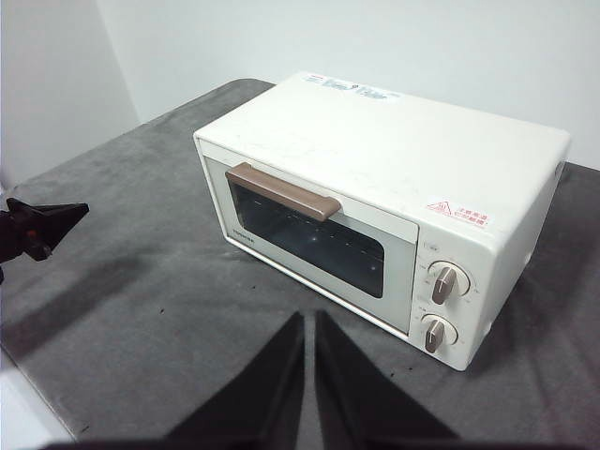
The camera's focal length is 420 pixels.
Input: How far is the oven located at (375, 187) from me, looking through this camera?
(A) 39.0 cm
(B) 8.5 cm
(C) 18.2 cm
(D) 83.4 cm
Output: (A)
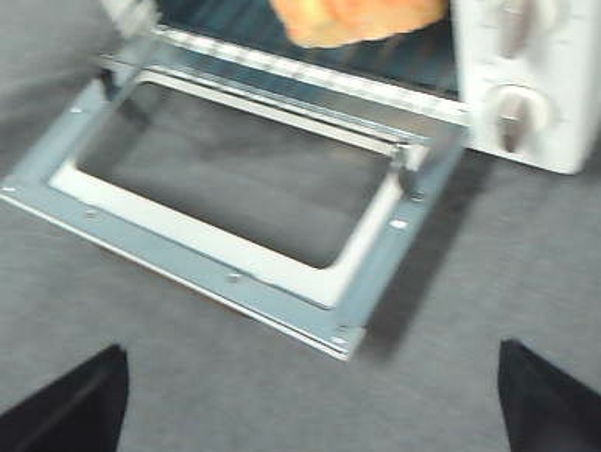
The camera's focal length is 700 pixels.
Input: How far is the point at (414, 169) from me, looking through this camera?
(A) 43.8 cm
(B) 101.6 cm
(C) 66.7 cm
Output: (A)
